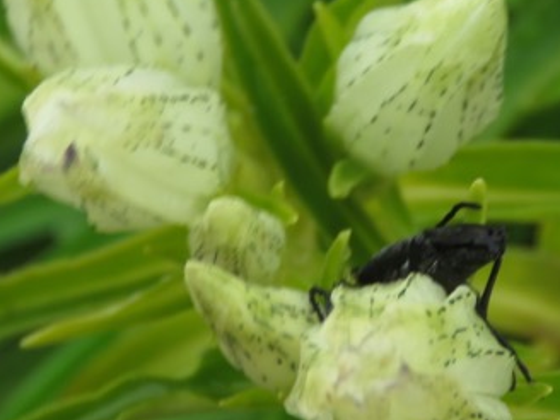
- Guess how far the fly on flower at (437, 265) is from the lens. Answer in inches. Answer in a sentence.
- The fly on flower at (437, 265) is at a depth of 8.3 in.
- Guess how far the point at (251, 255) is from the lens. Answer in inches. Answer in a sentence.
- The point at (251, 255) is at a depth of 8.4 in.
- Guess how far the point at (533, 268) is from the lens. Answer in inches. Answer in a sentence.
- The point at (533, 268) is at a depth of 9.9 in.
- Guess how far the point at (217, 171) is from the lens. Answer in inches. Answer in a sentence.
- The point at (217, 171) is at a depth of 8.5 in.
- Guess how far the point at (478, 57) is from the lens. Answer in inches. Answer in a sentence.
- The point at (478, 57) is at a depth of 8.4 in.
